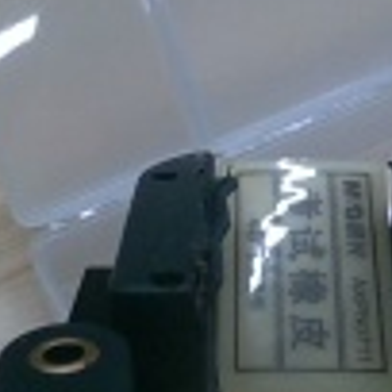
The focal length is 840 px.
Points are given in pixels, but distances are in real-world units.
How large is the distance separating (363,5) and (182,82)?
0.049m

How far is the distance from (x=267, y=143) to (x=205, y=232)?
3.72 inches

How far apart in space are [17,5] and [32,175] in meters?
0.032

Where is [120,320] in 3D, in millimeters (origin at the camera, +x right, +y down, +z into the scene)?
(-7, 11, 77)

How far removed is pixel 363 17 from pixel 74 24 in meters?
0.068

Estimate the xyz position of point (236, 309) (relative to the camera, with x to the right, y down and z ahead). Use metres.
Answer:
(0.005, 0.013, 0.098)

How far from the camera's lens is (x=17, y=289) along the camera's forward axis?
177 mm

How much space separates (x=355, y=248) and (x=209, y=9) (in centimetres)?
8.3

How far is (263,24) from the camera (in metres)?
0.179

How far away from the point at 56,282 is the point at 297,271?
0.265 ft

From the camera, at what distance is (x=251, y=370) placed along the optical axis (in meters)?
0.093

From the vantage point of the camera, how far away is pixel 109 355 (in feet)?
0.236

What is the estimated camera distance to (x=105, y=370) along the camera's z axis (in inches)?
2.75

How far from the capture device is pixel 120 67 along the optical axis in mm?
166

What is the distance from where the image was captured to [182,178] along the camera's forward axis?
0.100 meters

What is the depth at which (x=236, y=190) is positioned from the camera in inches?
4.47

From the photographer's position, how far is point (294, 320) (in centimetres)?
9.7

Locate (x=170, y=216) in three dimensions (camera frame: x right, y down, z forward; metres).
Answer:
(-0.003, 0.002, 0.091)
